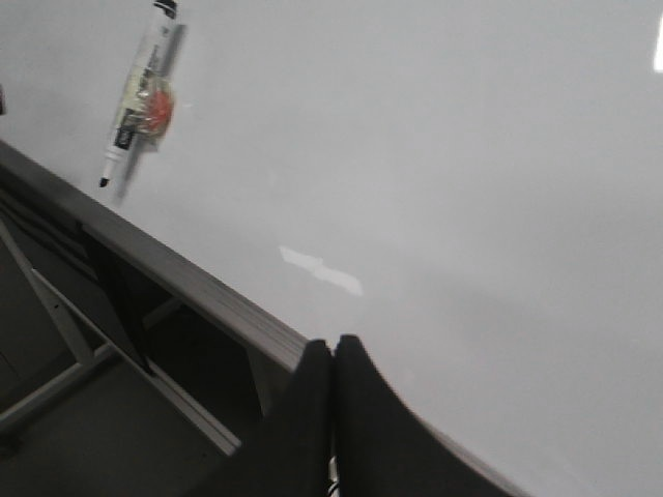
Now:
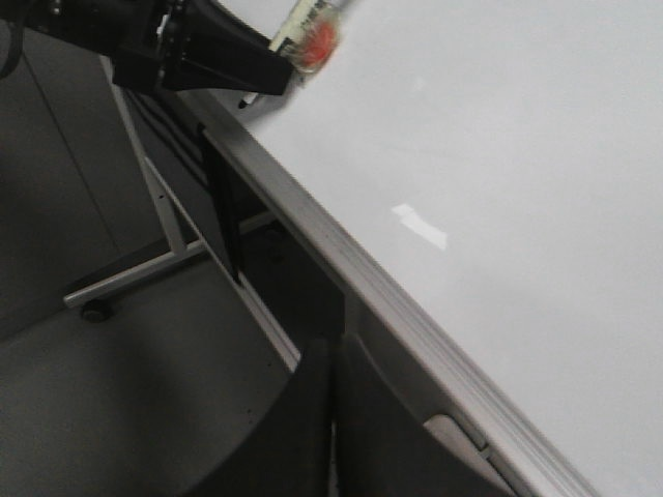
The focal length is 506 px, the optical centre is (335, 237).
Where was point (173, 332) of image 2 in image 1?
[94, 449]
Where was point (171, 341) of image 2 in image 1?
[93, 458]
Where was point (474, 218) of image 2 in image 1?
[320, 245]
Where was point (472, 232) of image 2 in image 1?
[320, 256]
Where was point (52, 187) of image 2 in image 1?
out of view
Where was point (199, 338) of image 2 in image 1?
[124, 447]
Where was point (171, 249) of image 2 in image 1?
[77, 359]
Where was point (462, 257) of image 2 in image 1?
[317, 279]
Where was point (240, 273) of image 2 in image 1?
[151, 363]
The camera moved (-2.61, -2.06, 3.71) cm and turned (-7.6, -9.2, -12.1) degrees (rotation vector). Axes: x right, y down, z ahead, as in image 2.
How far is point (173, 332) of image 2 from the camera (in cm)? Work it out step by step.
In image 1: (94, 449)
Lens distortion: small
With the camera's turn undone = (94, 449) rotated by (7.6, 9.2, 12.1) degrees = (166, 323)
Parallax in y = 323 − 332 = -9 px, too small to triangulate
Estimated depth ≈ 127.0 cm
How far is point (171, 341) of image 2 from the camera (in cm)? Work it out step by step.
In image 1: (93, 458)
Lens distortion: small
With the camera's turn undone = (93, 458) rotated by (7.6, 9.2, 12.1) degrees = (164, 330)
Parallax in y = 330 − 341 = -11 px
Pixels from centre = 330 − 237 = 93 px
Depth = (focal length × move down − pixels from centre × move ahead) ÷ parallax = (506 × (-2.06) − 93 × 3.71) ÷ (-11) = (-1042.36 − 345.03) ÷ (-11) = -1387.39 ÷ (-11) = 126.1 cm
